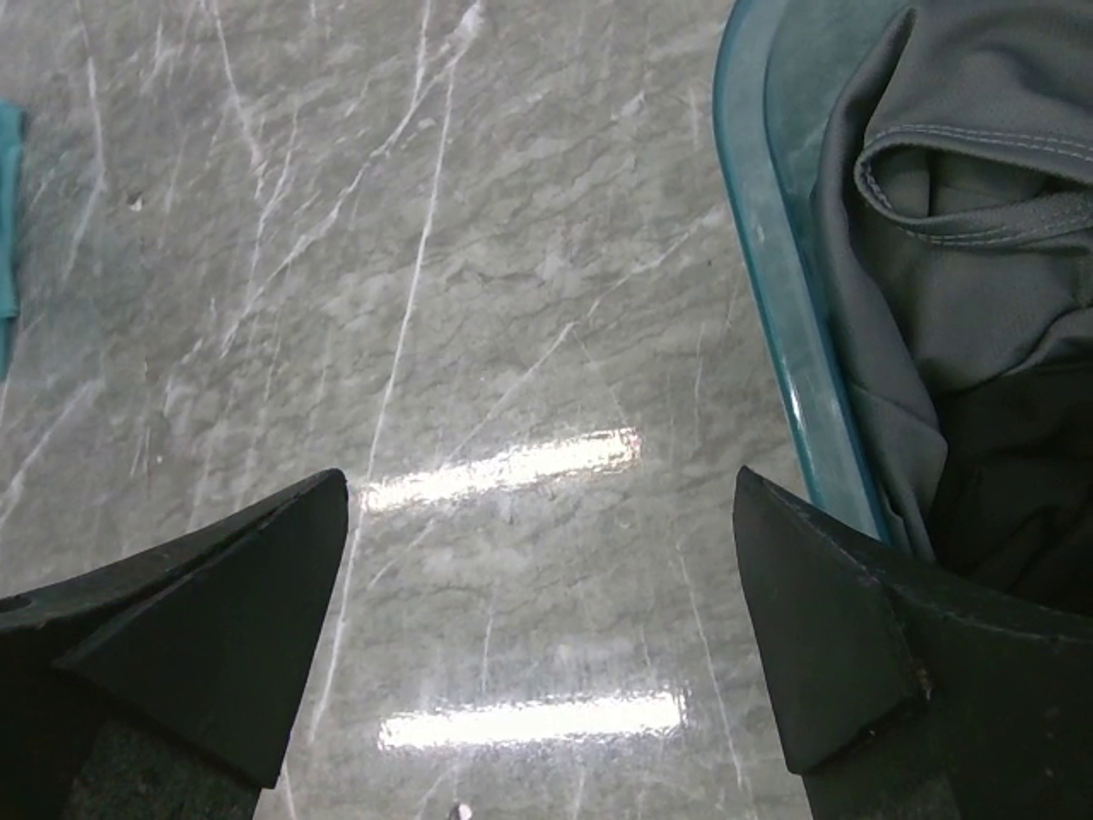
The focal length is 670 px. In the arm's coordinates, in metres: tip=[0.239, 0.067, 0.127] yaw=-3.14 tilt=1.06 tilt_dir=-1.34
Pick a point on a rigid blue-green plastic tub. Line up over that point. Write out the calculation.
Rigid blue-green plastic tub: at (791, 52)
Going straight down, the gripper lands at: (667, 497)
Offset right in the picture ≈ 0.056 m
Offset up in the picture ≈ 0.131 m
Picture right, in the arm's axes = (cos(yaw), sin(yaw)) = (cos(-3.14), sin(-3.14)) = (-1.000, -0.002)
Picture up, in the arm's axes = (-sin(yaw), cos(yaw)) = (0.002, -1.000)
Move = offset right × picture right + offset up × picture up = 0.056 × (-1.000, -0.002) + 0.131 × (0.002, -1.000) = (-0.056, -0.131) m
New position = tip + move = (0.239, 0.067) + (-0.056, -0.131) = (0.183, -0.064) m
Distance to move = √((-0.056)² + (-0.131)²) = 0.142 m
Lined up to begin with (within 0.02 m)? 0.142 ≥ 0.02, so no
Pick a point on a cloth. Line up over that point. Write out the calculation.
Cloth: at (953, 195)
Going straight down, the gripper lands at: (667, 497)
Offset right in the picture ≈ 0.097 m
Offset up in the picture ≈ 0.085 m
Picture right, in the arm's axes = (cos(yaw), sin(yaw)) = (cos(-3.14), sin(-3.14)) = (-1.000, -0.002)
Picture up, in the arm's axes = (-sin(yaw), cos(yaw)) = (0.002, -1.000)
Move = offset right × picture right + offset up × picture up = 0.097 × (-1.000, -0.002) + 0.085 × (0.002, -1.000) = (-0.097, -0.085) m
New position = tip + move = (0.239, 0.067) + (-0.097, -0.085) = (0.142, -0.018) m
Distance to move = √((-0.097)² + (-0.085)²) = 0.129 m
Lined up to begin with (within 0.02 m)? 0.129 ≥ 0.02, so no
